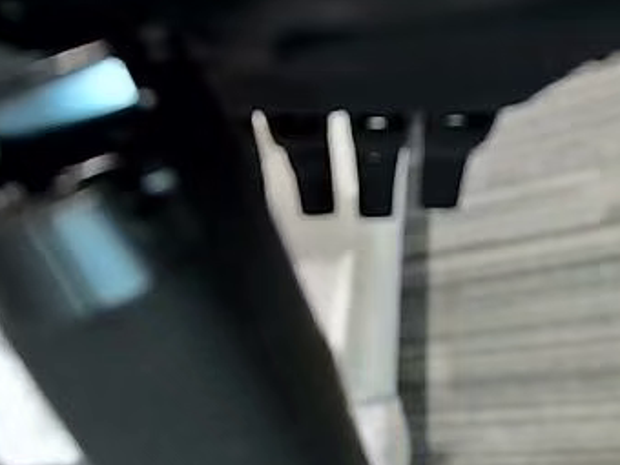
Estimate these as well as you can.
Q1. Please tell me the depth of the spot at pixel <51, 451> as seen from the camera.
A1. Depth: 0.161 m.

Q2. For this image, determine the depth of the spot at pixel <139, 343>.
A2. The depth is 0.063 m.

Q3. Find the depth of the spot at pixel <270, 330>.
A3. Roughly 0.070 m from the viewpoint.

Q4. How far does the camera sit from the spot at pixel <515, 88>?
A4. Roughly 0.069 m.

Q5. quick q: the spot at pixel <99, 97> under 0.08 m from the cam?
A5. Yes.

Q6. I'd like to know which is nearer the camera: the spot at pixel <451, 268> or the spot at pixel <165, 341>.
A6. The spot at pixel <165, 341>, I think.

